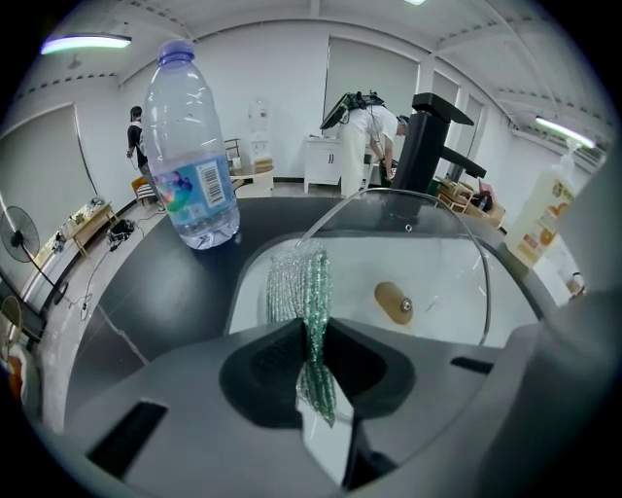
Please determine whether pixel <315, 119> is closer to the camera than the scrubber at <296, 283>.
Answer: No
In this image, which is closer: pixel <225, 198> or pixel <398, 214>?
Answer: Pixel <225, 198>
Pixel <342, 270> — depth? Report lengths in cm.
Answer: 19.6 centimetres
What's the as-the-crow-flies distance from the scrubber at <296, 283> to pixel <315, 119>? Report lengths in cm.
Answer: 262.5 centimetres
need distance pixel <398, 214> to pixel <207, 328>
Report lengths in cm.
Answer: 26.5 centimetres
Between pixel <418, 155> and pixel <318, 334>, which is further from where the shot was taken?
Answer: Pixel <418, 155>
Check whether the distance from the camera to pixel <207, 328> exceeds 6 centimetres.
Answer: Yes
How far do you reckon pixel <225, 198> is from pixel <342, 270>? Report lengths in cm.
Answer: 16.3 centimetres
